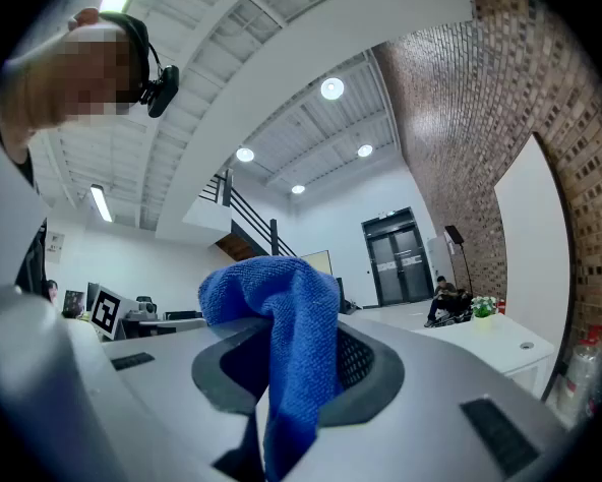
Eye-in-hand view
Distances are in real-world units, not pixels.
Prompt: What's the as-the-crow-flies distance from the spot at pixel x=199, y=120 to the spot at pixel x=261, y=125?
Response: 13.6 ft

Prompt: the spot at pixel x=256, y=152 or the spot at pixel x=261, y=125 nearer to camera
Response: the spot at pixel x=261, y=125

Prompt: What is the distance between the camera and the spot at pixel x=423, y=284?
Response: 14.2 ft

